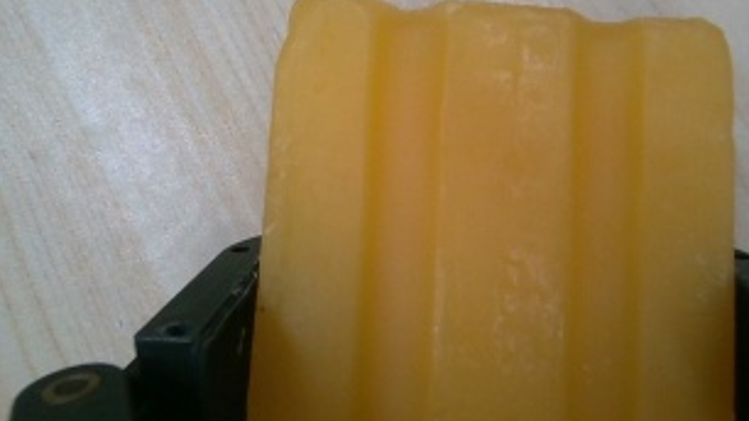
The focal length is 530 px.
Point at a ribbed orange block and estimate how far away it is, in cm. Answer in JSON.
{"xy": [495, 373], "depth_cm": 7.2}
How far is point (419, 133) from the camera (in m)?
0.075
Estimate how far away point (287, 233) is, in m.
0.074
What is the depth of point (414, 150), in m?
0.075
